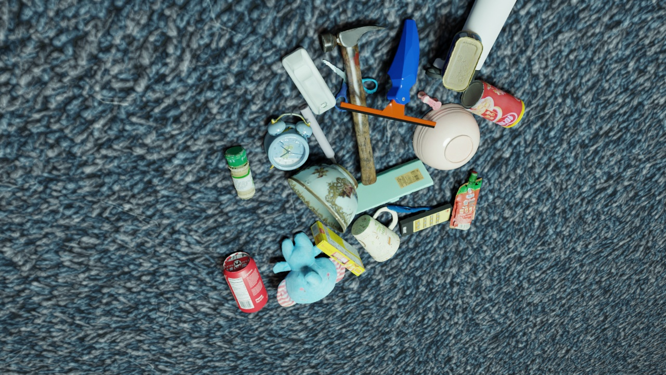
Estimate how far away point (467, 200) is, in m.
1.136
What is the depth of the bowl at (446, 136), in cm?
102.9
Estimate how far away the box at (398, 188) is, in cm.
105.2
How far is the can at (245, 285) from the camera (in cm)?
110.5
